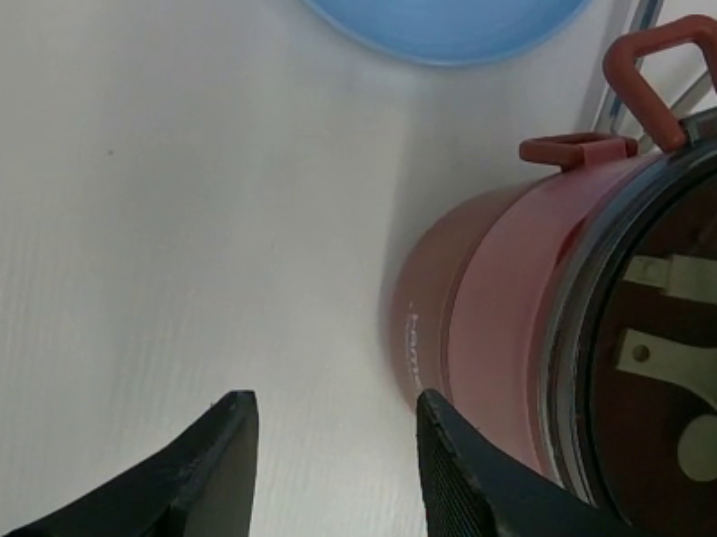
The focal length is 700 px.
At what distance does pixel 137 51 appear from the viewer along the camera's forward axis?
0.329 m

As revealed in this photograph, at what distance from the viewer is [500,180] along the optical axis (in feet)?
1.236

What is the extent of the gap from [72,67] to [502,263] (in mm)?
219

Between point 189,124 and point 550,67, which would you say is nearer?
point 189,124

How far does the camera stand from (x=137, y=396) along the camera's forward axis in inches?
12.90

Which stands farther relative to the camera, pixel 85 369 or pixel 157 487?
pixel 85 369

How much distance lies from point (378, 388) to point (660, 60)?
0.240 meters

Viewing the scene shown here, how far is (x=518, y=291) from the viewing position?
21.4 cm

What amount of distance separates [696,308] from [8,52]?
0.298 m

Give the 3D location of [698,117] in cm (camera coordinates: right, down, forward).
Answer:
(9.6, -4.2, 20.5)

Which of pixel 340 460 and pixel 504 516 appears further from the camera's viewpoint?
pixel 340 460

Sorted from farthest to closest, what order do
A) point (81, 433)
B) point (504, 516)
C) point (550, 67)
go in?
point (550, 67) > point (81, 433) > point (504, 516)

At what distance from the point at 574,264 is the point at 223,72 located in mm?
209

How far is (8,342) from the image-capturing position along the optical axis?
1.025 feet

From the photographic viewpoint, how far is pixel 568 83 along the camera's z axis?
15.23 inches

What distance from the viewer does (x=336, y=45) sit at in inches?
13.91

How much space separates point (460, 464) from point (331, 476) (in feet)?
0.873

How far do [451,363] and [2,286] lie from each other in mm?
207

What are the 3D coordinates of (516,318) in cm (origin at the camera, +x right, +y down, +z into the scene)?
(4.7, 1.5, 21.0)

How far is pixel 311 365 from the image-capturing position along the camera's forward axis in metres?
0.350

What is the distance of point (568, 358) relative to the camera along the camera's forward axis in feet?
0.627

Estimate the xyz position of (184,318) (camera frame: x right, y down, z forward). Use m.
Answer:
(-0.084, 0.024, 0.334)

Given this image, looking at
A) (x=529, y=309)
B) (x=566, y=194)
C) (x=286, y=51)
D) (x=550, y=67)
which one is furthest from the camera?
(x=550, y=67)
